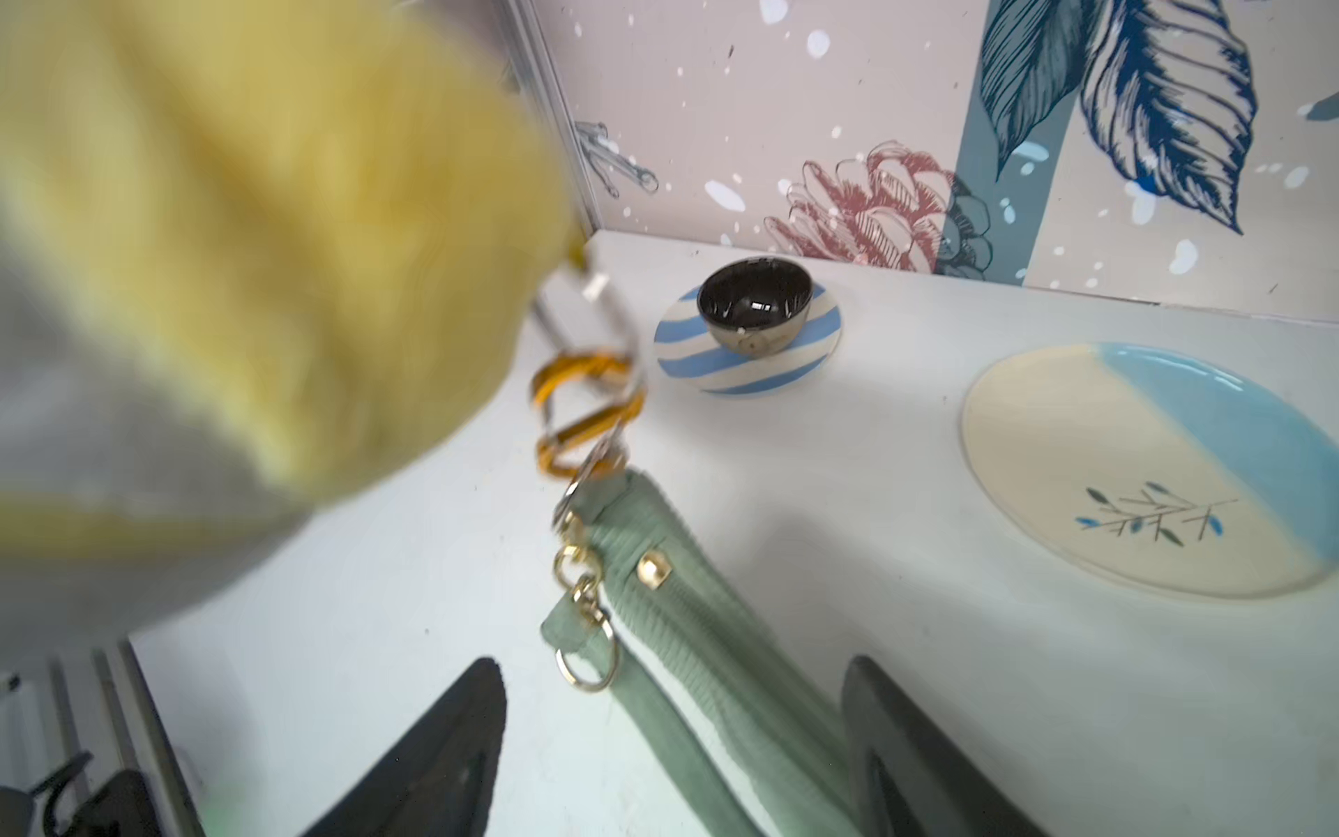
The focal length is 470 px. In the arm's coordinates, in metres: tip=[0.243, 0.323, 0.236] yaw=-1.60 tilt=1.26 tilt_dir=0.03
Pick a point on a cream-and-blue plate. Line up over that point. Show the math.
Cream-and-blue plate: at (1151, 463)
Spot straight below the gripper: (754, 833)
Offset right in the image ≈ 0.297 m
Offset up in the image ≈ 0.180 m
Image right, in the arm's axes = (cos(yaw), sin(yaw)) = (cos(-1.60), sin(-1.60)) = (-0.029, -1.000)
Image up, in the arm's axes = (-sin(yaw), cos(yaw)) = (1.000, -0.029)
Move = offset right × image right + offset up × image up = 0.297 × (-0.029, -1.000) + 0.180 × (1.000, -0.029) = (0.171, -0.302) m
Goal = tip + move = (0.243, 0.323) + (0.171, -0.302) = (0.414, 0.021) m
Distance to move = √(0.171² + (-0.302)²) = 0.347 m
Already lined up (within 0.02 m)? 0.347 ≥ 0.02, so no
